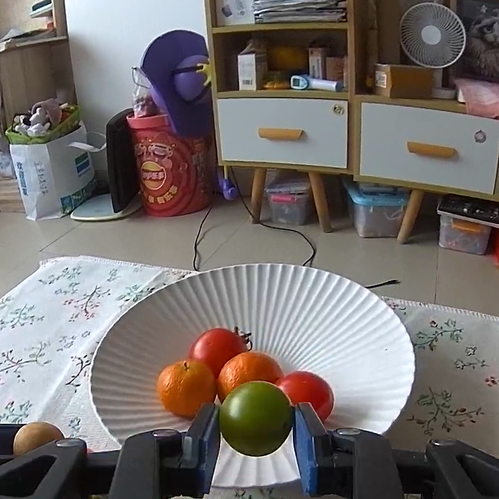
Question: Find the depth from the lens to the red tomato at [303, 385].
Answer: About 23.4 centimetres.

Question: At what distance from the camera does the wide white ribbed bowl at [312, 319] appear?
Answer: About 32.7 centimetres.

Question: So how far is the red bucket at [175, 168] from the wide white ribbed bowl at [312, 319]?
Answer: About 111.9 centimetres.

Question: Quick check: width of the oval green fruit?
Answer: About 2.4 centimetres.

